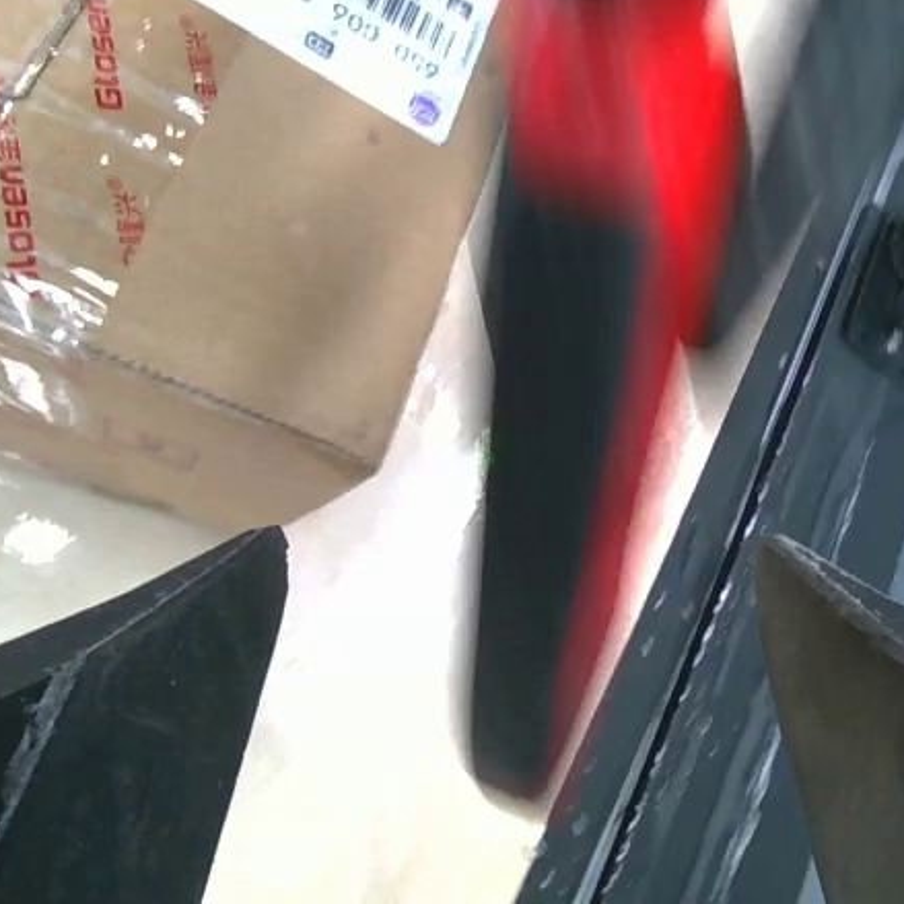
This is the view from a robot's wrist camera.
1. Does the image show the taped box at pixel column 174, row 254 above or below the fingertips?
Above
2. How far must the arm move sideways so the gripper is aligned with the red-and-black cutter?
1.4 cm to the right
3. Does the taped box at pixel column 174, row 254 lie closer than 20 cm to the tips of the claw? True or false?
True
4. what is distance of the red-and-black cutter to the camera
7.2 cm
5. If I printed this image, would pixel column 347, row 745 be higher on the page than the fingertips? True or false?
False
